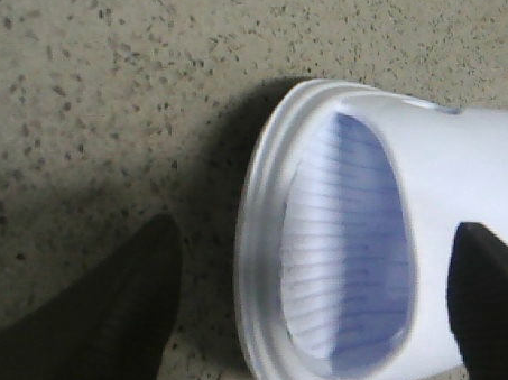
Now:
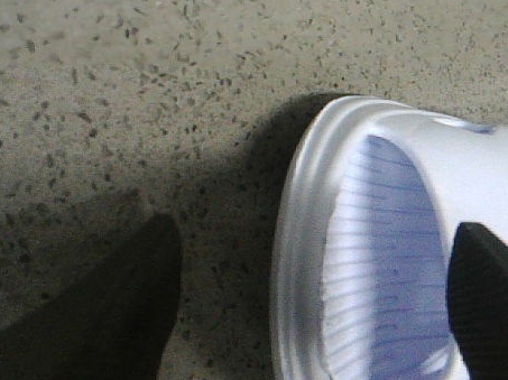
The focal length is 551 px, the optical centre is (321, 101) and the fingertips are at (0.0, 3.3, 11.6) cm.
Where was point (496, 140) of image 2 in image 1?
[463, 121]
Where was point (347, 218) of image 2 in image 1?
[316, 193]
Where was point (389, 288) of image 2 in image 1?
[359, 262]
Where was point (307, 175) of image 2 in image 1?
[273, 151]
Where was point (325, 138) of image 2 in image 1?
[292, 115]
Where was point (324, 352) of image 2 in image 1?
[284, 316]
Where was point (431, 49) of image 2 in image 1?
[407, 39]
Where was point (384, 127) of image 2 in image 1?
[350, 105]
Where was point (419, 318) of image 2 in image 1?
[389, 293]
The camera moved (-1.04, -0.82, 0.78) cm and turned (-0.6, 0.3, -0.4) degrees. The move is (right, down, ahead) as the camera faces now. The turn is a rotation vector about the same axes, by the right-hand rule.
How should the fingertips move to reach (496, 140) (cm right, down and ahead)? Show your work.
Same point in image 1: (463, 121)
Lens distortion: small
Corrected for the turn = (463, 121) rotated by (0.6, -0.3, 0.4) degrees = (460, 116)
Parallax in x = 460 - 496 = -36 px
Pixels from centre = 460 - 321 = 139 px
Depth = (focal length * move right - pixels from centre * move ahead) / parallax = (551 * (-1.04) - 139 * 0.78) / (-36) = (-573.04 - 108.42) / (-36) = -681.46 / (-36) = 18.9 cm
Right of the camera = (x - centre x) * depth / focal length = (496 - 321) * 18.9 / 551 = 6.0 cm
Down from the camera = (y - centre y) * depth / focal length = (140 - 101) * 18.9 / 551 = 1.3 cm
Offset = (right, down, depth) - fingertips = (6.0, 1.3, 18.9) - (0.0, 3.3, 11.6) = (6.0, -2.0, 7.3) cm
If I closed now, would that point be between the fingertips? no
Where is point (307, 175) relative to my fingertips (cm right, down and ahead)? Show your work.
Same point in image 1: (273, 151)
Lens distortion: small
Corrected for the turn = (273, 151) rotated by (0.6, -0.3, 0.4) degrees = (270, 145)
Parallax in x = 270 - 307 = -37 px
Pixels from centre = 270 - 321 = -51 px
Depth = (focal length * move right - pixels from centre * move ahead) / parallax = (551 * (-1.04) - (-51) * 0.78) / (-37) = (-573.04 - (-39.78)) / (-37) = -533.26 / (-37) = 14.4 cm
Right of the camera = (x - centre x) * depth / focal length = (307 - 321) * 14.4 / 551 = -0.4 cm
Down from the camera = (y - centre y) * depth / focal length = (175 - 101) * 14.4 / 551 = 1.9 cm
Offset = (right, down, depth) - fingertips = (-0.4, 1.9, 14.4) - (0.0, 3.3, 11.6) = (-0.4, -1.4, 2.8) cm
If I closed now, would that point be between the fingertips? no
